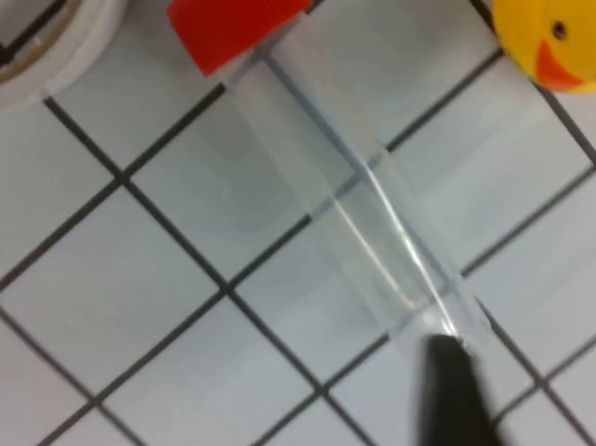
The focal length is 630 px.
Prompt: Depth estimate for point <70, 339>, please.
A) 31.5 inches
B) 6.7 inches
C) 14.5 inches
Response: B

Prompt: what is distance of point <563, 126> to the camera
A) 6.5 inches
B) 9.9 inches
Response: A

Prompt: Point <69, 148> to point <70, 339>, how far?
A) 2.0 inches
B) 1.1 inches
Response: A

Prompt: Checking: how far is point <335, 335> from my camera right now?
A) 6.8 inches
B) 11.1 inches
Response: A

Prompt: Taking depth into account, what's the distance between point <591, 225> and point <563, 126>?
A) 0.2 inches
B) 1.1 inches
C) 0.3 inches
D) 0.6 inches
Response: B

